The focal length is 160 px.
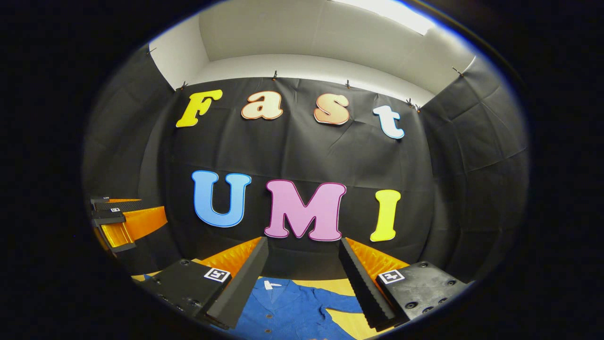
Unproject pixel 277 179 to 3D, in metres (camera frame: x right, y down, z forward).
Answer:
(-0.107, 0.026, 0.628)

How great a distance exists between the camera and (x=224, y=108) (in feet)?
2.250

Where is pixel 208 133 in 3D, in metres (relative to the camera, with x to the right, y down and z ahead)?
(-0.480, -0.232, 0.636)

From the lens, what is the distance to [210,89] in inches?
28.40

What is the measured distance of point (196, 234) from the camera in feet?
1.798

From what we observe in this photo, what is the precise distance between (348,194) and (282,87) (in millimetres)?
780

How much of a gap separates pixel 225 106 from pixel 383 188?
0.953m

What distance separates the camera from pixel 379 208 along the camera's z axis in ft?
2.010

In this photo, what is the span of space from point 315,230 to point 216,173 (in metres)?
0.520

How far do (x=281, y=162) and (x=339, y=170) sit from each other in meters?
0.250

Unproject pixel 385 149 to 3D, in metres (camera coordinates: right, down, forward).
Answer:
(0.424, -0.139, 0.689)

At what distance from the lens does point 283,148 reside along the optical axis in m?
0.660

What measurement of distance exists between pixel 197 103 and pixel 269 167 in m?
0.701

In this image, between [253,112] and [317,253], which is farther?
[253,112]

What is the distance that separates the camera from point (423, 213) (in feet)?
1.976

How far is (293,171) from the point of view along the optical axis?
63.7 cm

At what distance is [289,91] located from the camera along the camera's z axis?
0.768 m

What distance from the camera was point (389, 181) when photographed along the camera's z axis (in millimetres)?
649

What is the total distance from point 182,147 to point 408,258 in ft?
4.524

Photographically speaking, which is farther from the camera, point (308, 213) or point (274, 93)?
point (274, 93)

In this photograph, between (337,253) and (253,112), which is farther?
(253,112)
